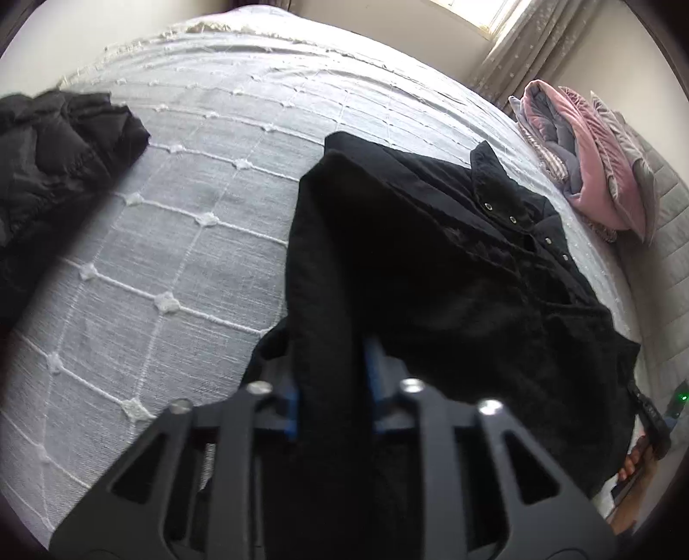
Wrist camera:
(1) Find the depth of the grey checked bedspread at <172, 215>. [millimeters]
Solution: 139 mm
(2) What's the camera depth reading for the spot at <470, 80> (millimeters)?
Solution: 1570 mm
(3) Need depth of the spot at <140, 418> from the camera. [millimeters]
Solution: 83 mm
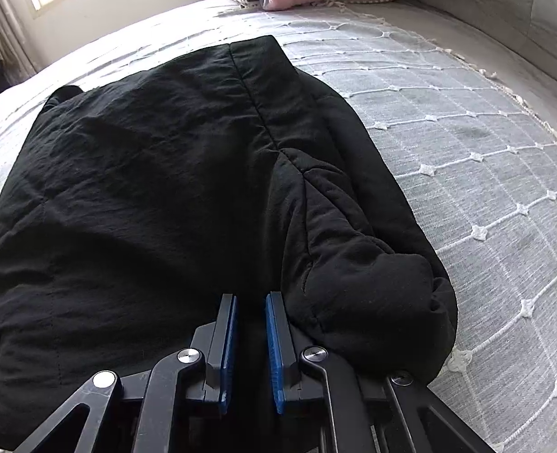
(4) Find the depth of the spot at <182, 64>. [millimeters]
Solution: 191 mm
(5) What's the camera depth reading for the spot at <190, 261> (millimeters)?
Solution: 133 mm
(6) Need depth of the spot at <382, 67> from the camera. [millimeters]
Solution: 337 mm
